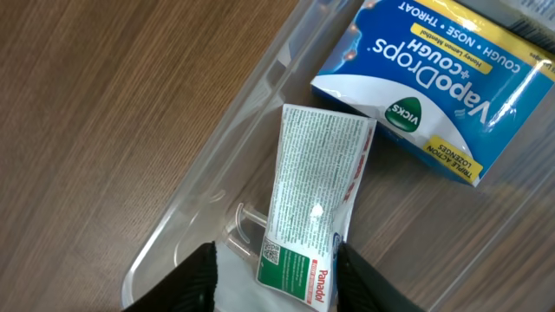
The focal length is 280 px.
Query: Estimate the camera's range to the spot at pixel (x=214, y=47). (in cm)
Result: 21.0 centimeters.
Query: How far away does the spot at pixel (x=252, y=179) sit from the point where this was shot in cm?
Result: 21.2 centimeters.
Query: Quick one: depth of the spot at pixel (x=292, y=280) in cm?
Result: 16.8 centimeters.
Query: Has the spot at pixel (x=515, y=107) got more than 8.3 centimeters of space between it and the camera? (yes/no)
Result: Yes.
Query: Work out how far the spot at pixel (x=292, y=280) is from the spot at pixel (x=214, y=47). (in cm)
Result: 17.1 centimeters.
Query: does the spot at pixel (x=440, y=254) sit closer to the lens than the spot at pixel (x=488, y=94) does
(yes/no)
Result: No.
